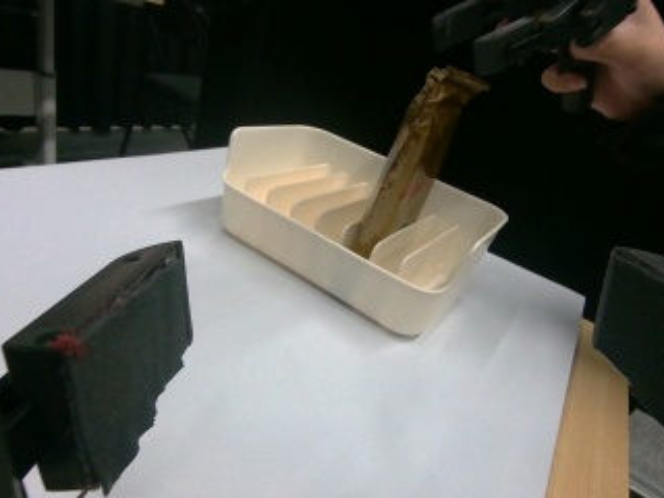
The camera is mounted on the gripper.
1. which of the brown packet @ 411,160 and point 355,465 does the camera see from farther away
brown packet @ 411,160
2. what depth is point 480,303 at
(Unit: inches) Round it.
17
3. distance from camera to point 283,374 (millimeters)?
282
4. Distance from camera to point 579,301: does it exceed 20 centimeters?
Yes
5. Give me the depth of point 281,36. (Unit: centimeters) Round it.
137
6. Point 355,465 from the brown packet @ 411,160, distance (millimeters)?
204
